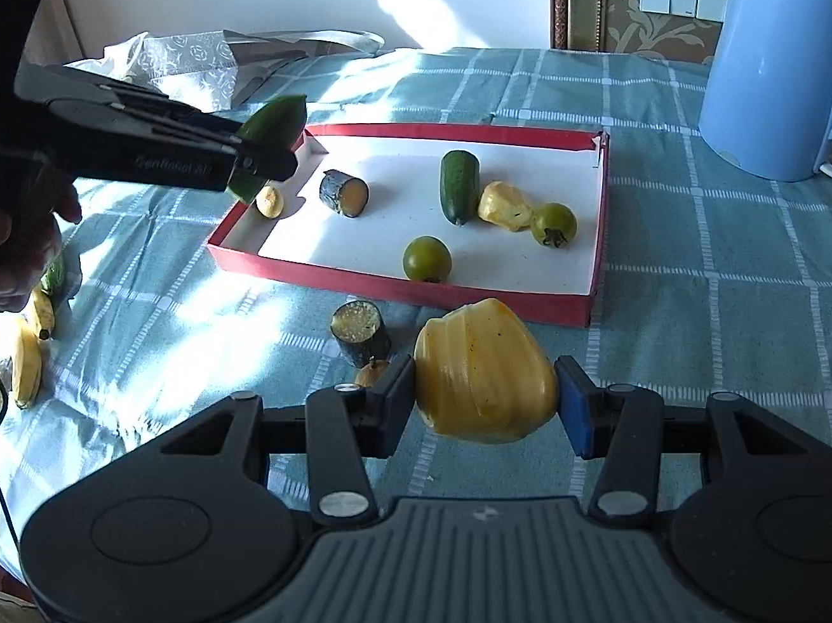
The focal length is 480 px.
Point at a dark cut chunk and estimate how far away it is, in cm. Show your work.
Pixel: (360, 334)
Opposite edges: (348, 303), (370, 361)
Span in the image = sqrt((370 - 348)**2 + (361 - 303)**2) = 62 px
True span ~ 4.1 cm
Distance = focal length * true span / span in the image = 480 * 4.1 / 62 = 31.7 cm
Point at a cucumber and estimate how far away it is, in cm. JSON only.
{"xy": [458, 186], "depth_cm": 38.3}
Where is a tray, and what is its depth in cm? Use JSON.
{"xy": [400, 289], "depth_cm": 32.2}
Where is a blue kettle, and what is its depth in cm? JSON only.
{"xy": [787, 64], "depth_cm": 34.3}
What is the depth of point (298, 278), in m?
0.344
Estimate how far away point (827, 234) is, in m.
0.357
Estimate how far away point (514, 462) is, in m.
0.258
